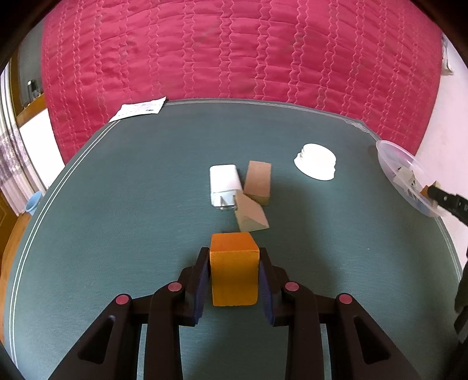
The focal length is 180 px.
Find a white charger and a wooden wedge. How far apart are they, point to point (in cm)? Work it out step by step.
White charger: at (224, 186), depth ≈ 17.2 cm
Wooden wedge: at (250, 215), depth ≈ 15.3 cm
Gap in the image plane ≈ 3.6 cm
Depth gap = 17.2 - 15.3 = 1.9 cm
Distance = √(gap in the image plane² + depth gap²) = √(3.6² + 1.9²) = 4.1 cm
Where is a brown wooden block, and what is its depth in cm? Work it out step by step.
Position in the image: (257, 183)
Edge pixels: (245, 181), (270, 184)
Apparent span = √((270 - 245)² + (184 - 181)²) = 25 px
True span ≈ 2.7 cm
Depth = focal length × true span / apparent span = 180 × 2.7 / 25 = 19.4 cm
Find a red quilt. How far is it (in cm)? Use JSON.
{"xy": [234, 53], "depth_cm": 35.3}
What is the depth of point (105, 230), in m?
0.151
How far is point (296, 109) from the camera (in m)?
0.422
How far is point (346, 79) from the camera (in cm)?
38.2
